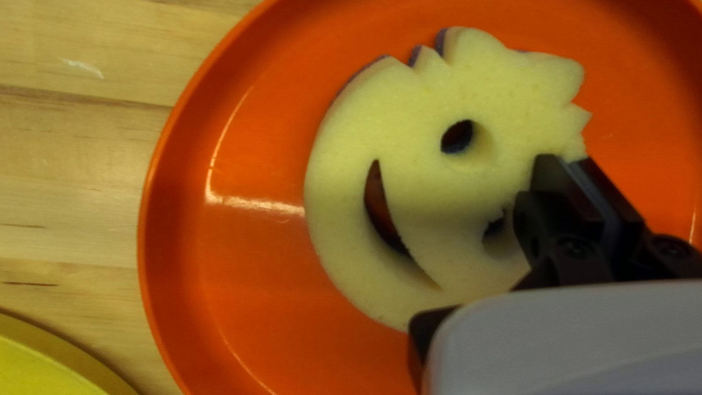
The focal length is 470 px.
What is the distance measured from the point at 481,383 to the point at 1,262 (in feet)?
0.675

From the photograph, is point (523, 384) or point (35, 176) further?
point (35, 176)

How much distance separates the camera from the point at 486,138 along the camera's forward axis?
15.6 cm

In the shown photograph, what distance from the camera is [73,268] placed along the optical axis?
20.0 centimetres

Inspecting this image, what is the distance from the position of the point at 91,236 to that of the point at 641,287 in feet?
0.634

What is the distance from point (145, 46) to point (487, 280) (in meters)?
0.148

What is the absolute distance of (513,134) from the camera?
15.1 centimetres

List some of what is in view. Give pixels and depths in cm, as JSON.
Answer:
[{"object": "sponge", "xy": [408, 139], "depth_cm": 15.6}]

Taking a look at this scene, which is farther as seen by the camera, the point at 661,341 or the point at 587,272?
the point at 587,272

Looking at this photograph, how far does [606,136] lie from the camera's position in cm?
18.7

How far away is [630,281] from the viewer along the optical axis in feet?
0.370

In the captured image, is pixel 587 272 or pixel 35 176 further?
pixel 35 176

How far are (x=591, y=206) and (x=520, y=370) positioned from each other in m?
0.068

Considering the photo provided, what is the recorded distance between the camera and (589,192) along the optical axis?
128mm

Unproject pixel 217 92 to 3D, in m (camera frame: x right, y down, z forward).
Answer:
(-0.046, -0.037, 0.165)

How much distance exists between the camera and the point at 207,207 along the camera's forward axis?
0.186 meters

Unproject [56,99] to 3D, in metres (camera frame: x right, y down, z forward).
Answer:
(-0.107, -0.036, 0.177)

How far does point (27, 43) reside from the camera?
16.9cm
